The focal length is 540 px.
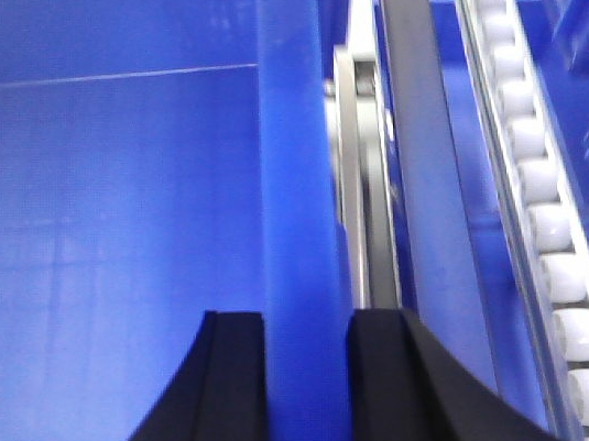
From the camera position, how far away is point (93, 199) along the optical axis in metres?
0.293

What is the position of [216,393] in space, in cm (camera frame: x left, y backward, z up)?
(1.2, -8.7, -2.7)

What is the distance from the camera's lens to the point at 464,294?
293 millimetres

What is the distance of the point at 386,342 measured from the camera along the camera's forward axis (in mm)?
103

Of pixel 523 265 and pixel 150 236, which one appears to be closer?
pixel 150 236

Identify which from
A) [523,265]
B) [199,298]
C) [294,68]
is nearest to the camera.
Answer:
[294,68]

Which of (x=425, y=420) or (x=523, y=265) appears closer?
(x=425, y=420)

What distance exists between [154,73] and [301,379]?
274 mm

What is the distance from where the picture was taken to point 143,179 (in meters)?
0.288

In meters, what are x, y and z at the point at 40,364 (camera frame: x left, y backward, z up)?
(0.127, -0.279, -0.072)

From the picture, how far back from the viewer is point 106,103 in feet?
1.053

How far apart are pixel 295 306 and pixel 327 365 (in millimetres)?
13

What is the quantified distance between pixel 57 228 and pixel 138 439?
247mm

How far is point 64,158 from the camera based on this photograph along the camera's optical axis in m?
0.307

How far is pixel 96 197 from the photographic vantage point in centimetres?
29.3

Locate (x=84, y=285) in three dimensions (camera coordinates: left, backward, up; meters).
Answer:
(0.108, -0.284, -0.033)

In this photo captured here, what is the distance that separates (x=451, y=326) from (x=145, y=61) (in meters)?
0.230

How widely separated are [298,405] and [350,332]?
0.058 ft

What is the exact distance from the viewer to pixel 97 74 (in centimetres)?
33.3

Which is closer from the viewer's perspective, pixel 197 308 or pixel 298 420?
pixel 298 420

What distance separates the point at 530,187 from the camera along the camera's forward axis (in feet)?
1.216

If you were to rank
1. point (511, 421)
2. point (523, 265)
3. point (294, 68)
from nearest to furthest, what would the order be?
1. point (511, 421)
2. point (294, 68)
3. point (523, 265)

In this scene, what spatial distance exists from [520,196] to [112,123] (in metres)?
0.268
